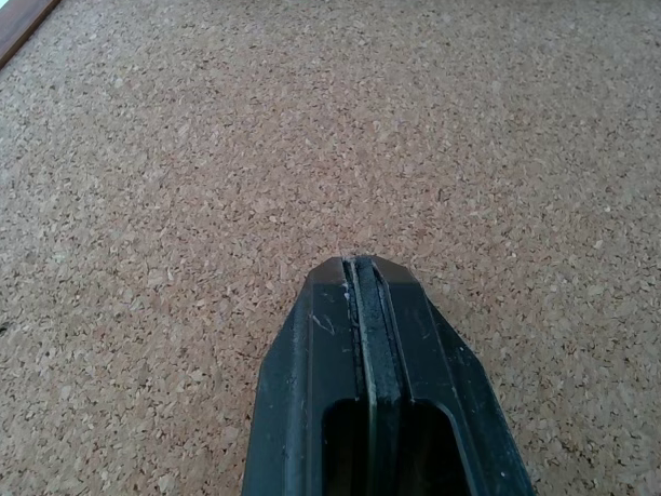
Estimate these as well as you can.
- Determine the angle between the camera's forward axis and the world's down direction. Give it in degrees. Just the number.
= 28
